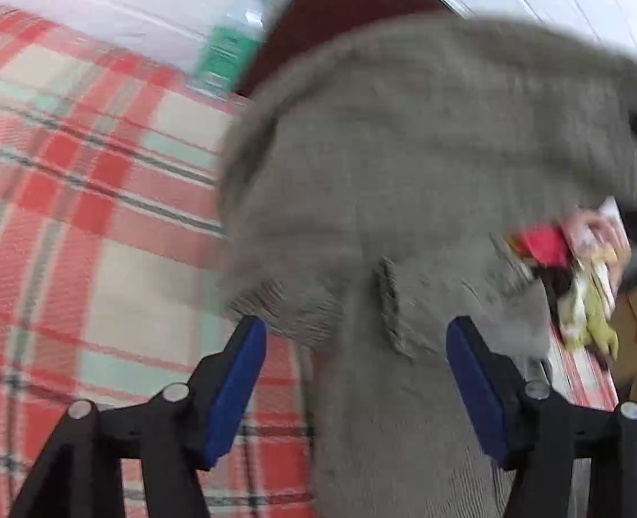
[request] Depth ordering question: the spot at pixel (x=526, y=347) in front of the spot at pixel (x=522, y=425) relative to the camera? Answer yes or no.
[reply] no
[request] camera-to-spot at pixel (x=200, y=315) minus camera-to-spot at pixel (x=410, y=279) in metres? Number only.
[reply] -0.112
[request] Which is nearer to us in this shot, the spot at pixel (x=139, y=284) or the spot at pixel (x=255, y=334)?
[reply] spot at pixel (x=255, y=334)
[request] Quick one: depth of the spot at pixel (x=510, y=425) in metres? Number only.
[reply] 0.064
